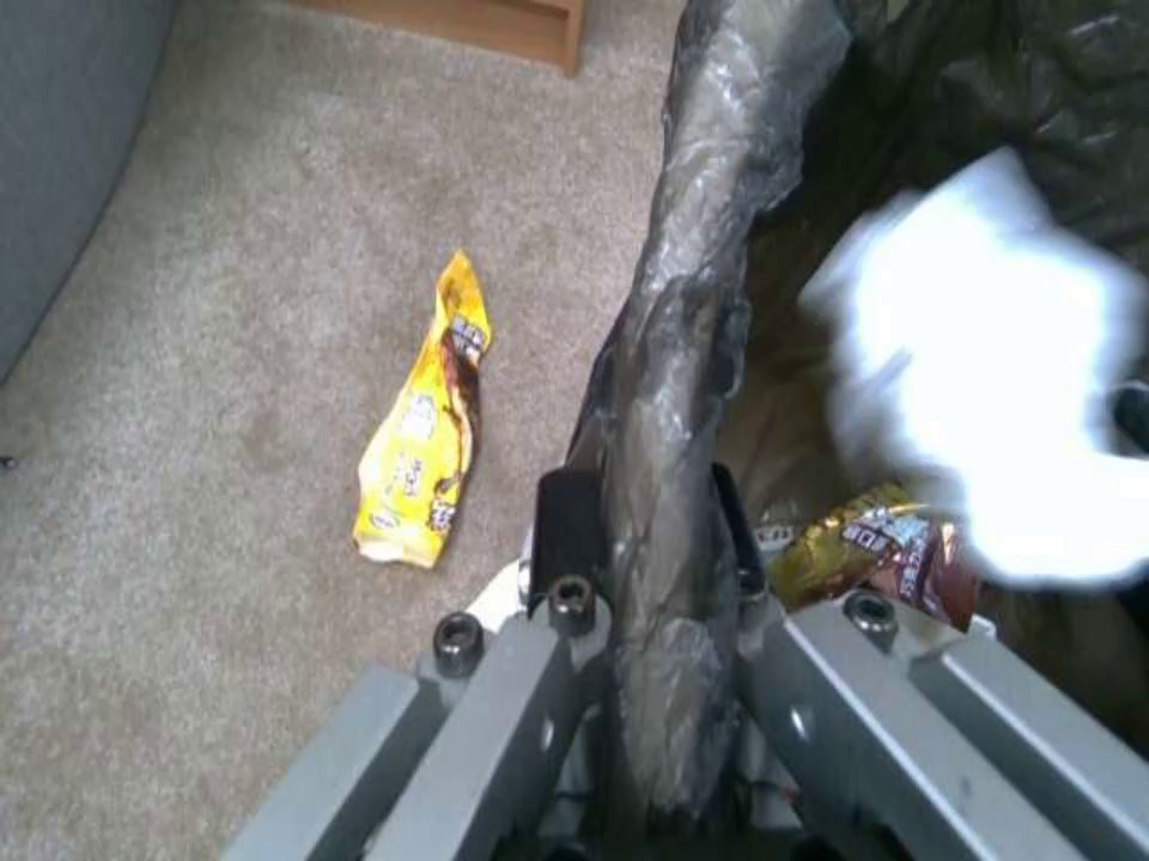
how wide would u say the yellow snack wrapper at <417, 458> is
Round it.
I'd say 0.07 m.
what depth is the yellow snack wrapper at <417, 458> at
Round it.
0.45 m from the camera.
